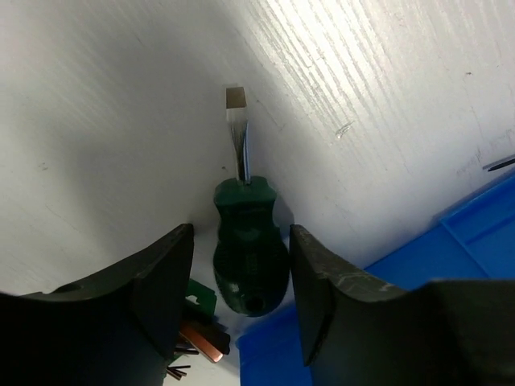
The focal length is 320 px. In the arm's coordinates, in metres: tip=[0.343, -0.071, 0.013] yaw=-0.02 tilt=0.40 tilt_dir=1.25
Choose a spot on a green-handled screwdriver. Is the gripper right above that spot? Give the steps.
Green-handled screwdriver: pixel (249, 265)
Spot straight below the gripper: (240, 231)
Offset right in the image ≈ 0.001 m
Offset up in the image ≈ 0.004 m
Image right, in the arm's axes = (cos(yaw), sin(yaw)) = (cos(-0.02), sin(-0.02)) = (1.000, -0.020)
Image up, in the arm's axes = (-sin(yaw), cos(yaw)) = (0.020, 1.000)
Move = offset right * image right + offset up * image up = 0.001 * (1.000, -0.020) + 0.004 * (0.020, 1.000) = (0.001, 0.004) m
Goal = tip + move = (0.343, -0.071) + (0.001, 0.004) = (0.344, -0.067) m
Length of the move = sqrt(0.001^2 + 0.004^2) = 0.004 m
Lined up (within 0.02 m)? 0.004 < 0.02, so yes
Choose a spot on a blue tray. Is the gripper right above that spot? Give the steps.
Blue tray: pixel (459, 249)
Spot straight below the gripper: (240, 231)
Offset right in the image ≈ 0.099 m
Offset up in the image ≈ -0.006 m
Image right, in the arm's axes = (cos(yaw), sin(yaw)) = (cos(-0.02), sin(-0.02)) = (1.000, -0.020)
Image up, in the arm's axes = (-sin(yaw), cos(yaw)) = (0.020, 1.000)
Move = offset right * image right + offset up * image up = 0.099 * (1.000, -0.020) + (-0.006) * (0.020, 1.000) = (0.099, -0.008) m
Goal = tip + move = (0.343, -0.071) + (0.099, -0.008) = (0.442, -0.079) m
Length of the move = sqrt(0.099^2 + (-0.008)^2) = 0.099 m
Lined up (within 0.02 m)? 0.099 >= 0.02, so no
